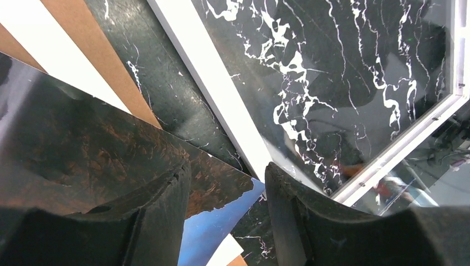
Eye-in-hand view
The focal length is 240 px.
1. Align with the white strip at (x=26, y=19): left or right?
left
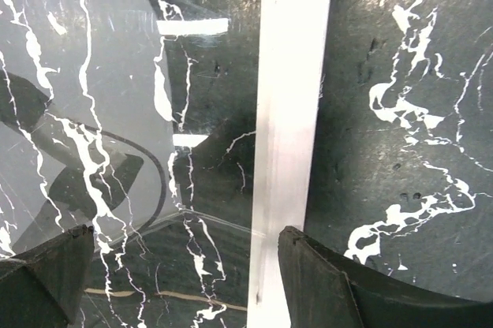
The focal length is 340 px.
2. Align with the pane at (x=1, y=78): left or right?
left
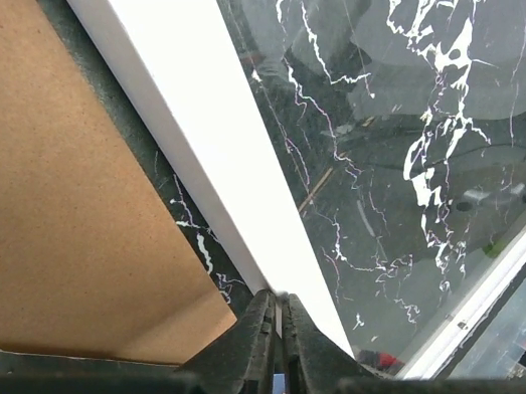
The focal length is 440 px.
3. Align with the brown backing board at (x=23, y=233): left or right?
left
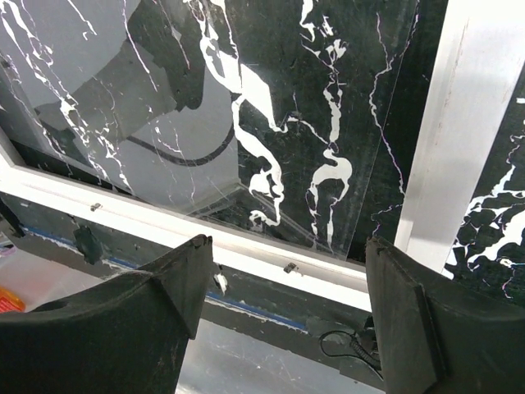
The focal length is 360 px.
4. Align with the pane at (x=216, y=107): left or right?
left
